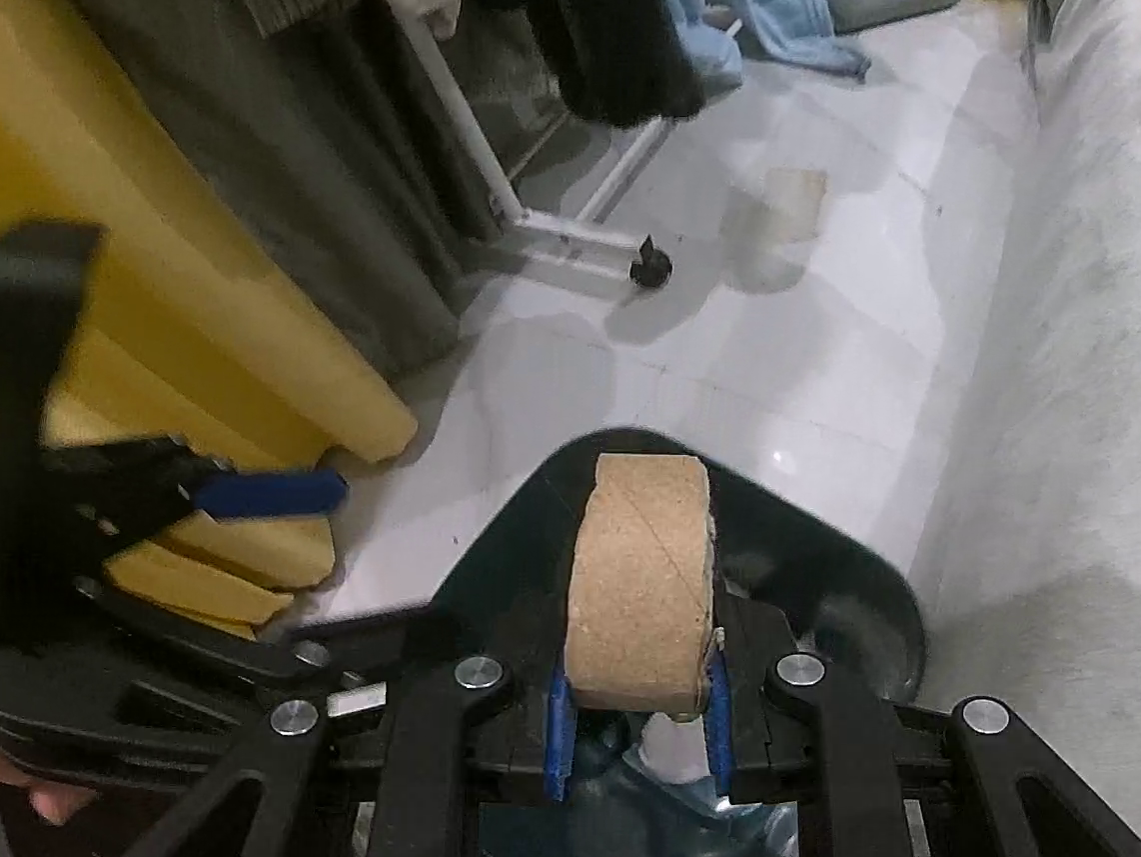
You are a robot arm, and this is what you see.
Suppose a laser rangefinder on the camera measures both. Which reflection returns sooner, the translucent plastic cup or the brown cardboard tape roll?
the brown cardboard tape roll
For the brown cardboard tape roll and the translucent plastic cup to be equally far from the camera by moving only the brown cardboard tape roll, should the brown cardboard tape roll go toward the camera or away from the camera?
away from the camera
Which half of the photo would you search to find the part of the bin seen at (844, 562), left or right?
right
